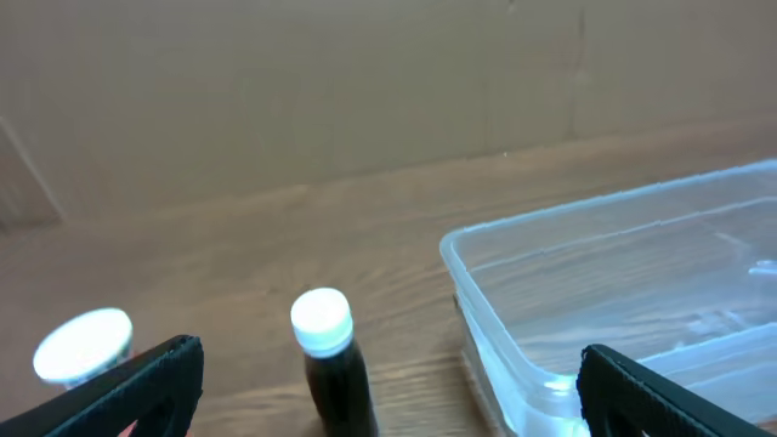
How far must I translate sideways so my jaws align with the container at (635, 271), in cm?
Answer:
right 22.1
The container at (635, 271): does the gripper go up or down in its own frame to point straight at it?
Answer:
down
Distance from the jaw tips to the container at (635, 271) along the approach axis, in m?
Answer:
0.227
